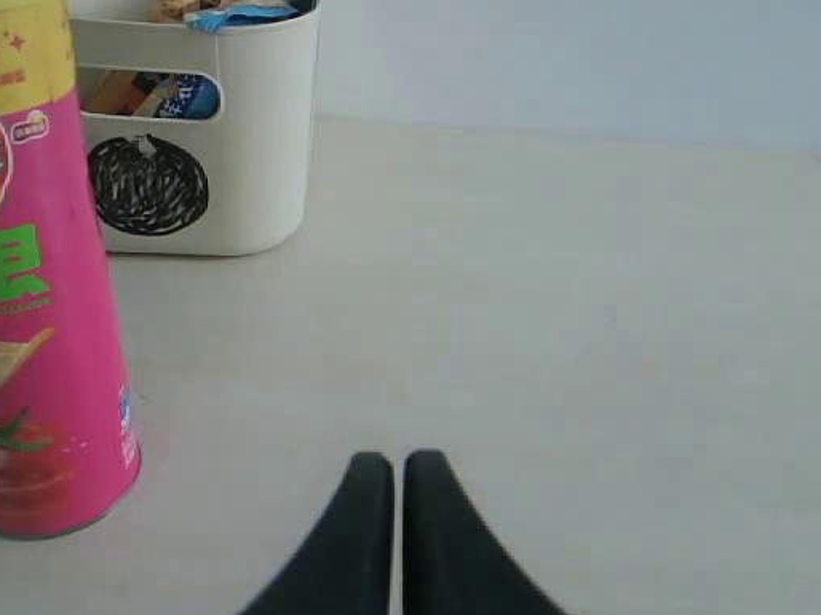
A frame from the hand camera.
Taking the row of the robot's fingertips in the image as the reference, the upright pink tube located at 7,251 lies above it.
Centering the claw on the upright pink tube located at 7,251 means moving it 12 cm left and 0 cm up.
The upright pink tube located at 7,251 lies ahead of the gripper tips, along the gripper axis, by 13 cm.
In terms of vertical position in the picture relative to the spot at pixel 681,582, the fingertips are further up.
